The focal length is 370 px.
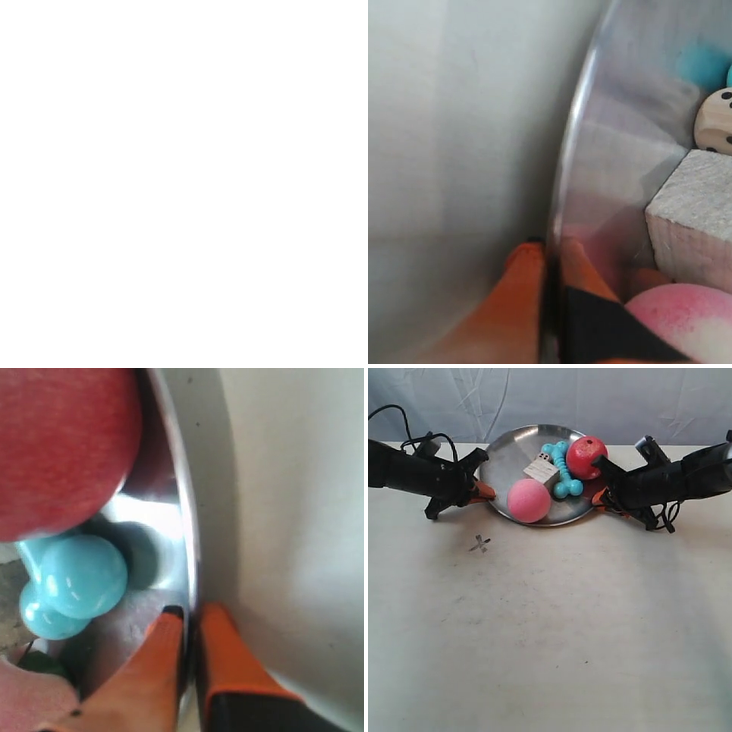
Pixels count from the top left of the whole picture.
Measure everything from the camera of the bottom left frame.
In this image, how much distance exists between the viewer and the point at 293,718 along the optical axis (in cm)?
6.3

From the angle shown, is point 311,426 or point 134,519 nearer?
point 311,426

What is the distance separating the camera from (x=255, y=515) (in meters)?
0.106

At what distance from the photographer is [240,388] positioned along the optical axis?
0.106m

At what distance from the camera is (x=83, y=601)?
0.123 m

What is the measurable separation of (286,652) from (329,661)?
12 mm

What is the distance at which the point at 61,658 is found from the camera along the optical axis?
0.600ft

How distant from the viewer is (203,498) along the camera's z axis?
4.72 inches

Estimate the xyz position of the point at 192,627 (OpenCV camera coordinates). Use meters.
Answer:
(0.003, 0.022, 0.108)

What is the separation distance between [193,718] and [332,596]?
2.67 inches

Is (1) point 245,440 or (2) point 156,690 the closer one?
(2) point 156,690

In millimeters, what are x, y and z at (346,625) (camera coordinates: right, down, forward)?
(39, 18, 89)

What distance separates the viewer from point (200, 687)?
0.318 feet

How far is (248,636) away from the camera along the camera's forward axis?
11.1 centimetres

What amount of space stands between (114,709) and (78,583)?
0.063 metres

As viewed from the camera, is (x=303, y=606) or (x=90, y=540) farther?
(x=90, y=540)

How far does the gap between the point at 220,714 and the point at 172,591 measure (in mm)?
64
